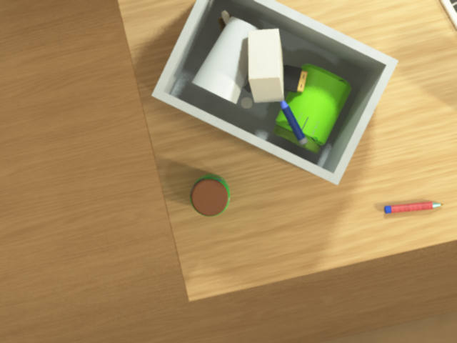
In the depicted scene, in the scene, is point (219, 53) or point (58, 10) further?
point (58, 10)

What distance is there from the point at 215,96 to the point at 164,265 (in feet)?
3.40

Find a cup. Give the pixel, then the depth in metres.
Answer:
(227, 61), 1.340 metres

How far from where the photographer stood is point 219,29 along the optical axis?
147.7cm

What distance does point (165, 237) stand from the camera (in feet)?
7.99

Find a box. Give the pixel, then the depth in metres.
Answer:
(265, 66), 1.304 metres

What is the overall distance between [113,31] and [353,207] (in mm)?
1129

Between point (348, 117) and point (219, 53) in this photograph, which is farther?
point (348, 117)

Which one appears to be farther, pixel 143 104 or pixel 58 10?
pixel 58 10

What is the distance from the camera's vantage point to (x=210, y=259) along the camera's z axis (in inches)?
59.05

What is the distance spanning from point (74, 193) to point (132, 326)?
0.39m

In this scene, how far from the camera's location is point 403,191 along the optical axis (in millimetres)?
1494

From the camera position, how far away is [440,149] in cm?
149.1

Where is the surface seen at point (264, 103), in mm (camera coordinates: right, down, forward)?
(59, -111, 1484)

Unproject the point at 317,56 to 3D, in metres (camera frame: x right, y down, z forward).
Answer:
(0.145, -0.188, 1.480)

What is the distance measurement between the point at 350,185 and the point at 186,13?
0.39 m

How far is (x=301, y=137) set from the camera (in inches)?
54.69

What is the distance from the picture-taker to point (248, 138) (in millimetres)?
1320

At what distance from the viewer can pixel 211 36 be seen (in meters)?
1.48
